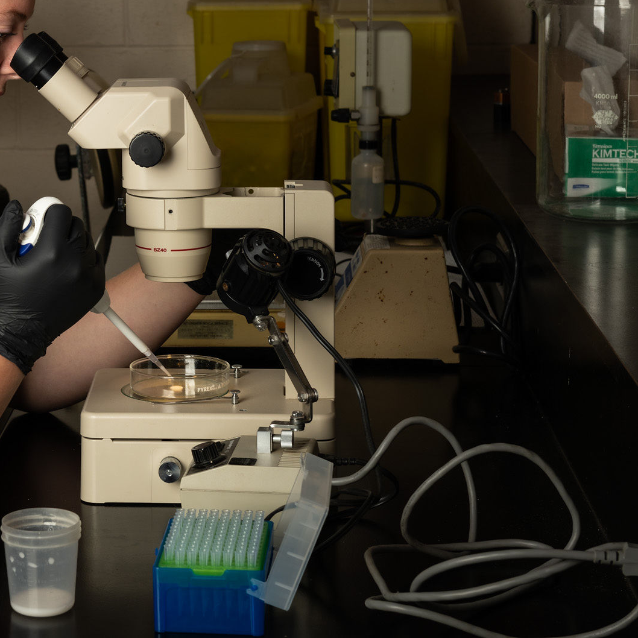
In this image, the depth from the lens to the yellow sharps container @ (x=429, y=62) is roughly 2.40 metres.
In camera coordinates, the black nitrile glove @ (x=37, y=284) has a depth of 1.44 metres.
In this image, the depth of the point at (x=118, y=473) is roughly 1.53 metres.
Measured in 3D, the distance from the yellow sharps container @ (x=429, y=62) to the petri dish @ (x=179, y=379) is 0.96 metres.
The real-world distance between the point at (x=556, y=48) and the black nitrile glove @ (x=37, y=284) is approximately 0.68 metres.
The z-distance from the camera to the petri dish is 1.60 metres.
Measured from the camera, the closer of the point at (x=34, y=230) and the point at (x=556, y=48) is the point at (x=34, y=230).
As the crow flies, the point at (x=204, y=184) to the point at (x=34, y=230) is 0.16 metres.
